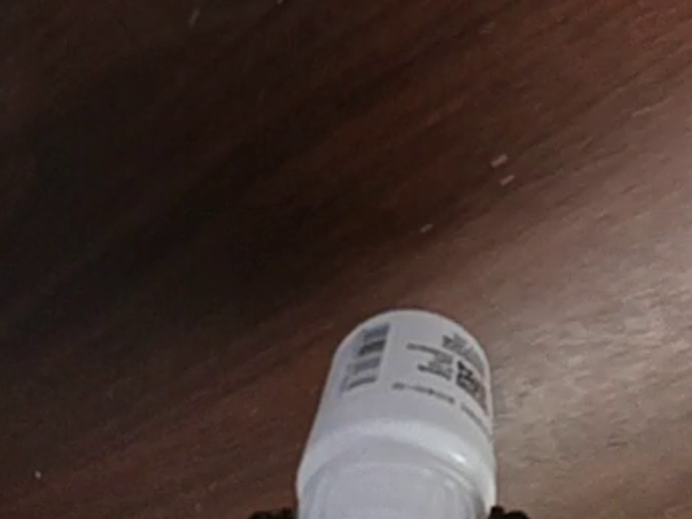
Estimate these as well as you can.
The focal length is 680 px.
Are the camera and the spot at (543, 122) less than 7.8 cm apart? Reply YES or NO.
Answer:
NO.
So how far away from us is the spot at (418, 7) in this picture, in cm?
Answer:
The camera's distance to the spot at (418, 7) comes out to 18.4 cm.
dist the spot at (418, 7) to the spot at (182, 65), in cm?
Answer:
Measured point to point, the spot at (418, 7) and the spot at (182, 65) are 7.4 cm apart.
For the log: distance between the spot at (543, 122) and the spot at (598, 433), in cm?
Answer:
A string stretched from the spot at (543, 122) to the spot at (598, 433) would measure 9.8 cm.
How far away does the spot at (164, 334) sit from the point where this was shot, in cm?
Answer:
The distance between the lens and the spot at (164, 334) is 21.6 cm.
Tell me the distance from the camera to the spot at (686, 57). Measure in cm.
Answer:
The spot at (686, 57) is at a depth of 17.4 cm.
